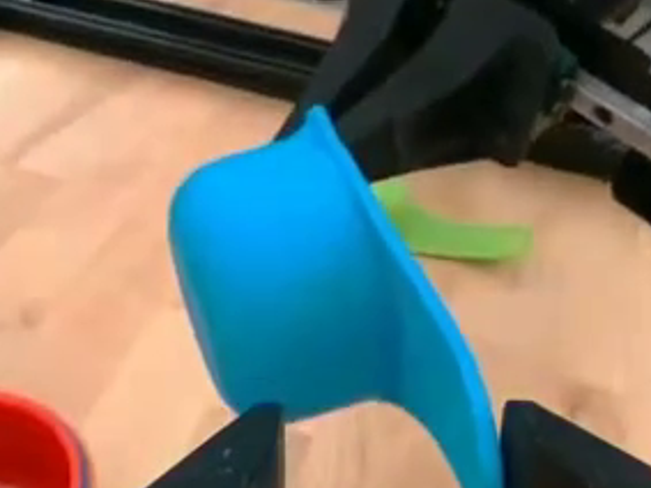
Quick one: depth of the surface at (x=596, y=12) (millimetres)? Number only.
220
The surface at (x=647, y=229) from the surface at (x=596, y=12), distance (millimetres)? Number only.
319
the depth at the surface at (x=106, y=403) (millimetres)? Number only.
328
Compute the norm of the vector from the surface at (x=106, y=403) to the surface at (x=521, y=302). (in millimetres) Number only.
232
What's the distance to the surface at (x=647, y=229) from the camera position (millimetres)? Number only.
503
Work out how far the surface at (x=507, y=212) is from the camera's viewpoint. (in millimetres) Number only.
494
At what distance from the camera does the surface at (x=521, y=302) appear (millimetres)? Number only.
422
